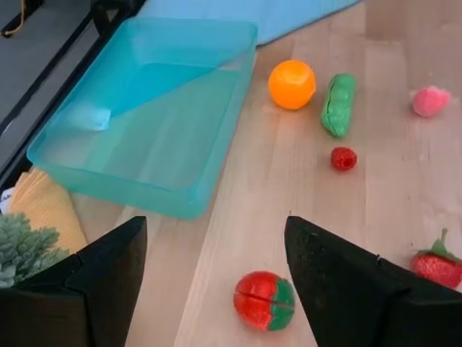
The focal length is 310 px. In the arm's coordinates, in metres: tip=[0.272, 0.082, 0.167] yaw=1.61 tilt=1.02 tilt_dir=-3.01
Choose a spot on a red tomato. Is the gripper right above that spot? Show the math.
Red tomato: at (265, 301)
Where the gripper would land: (237, 337)
Offset right in the image ≈ 0.023 m
Offset up in the image ≈ 0.016 m
Image right, in the arm's axes = (cos(yaw), sin(yaw)) = (cos(1.61), sin(1.61)) = (-0.039, 0.999)
Image up, in the arm's axes = (-sin(yaw), cos(yaw)) = (-0.999, -0.039)
Move = offset right × image right + offset up × image up = 0.023 × (-0.039, 0.999) + 0.016 × (-0.999, -0.039) = (-0.017, 0.022) m
Goal = tip + move = (0.272, 0.082) + (-0.017, 0.022) = (0.255, 0.104) m
Distance to move = √((-0.017)² + 0.022²) = 0.028 m
Lined up (within 0.02 m)? 0.028 ≥ 0.02, so no
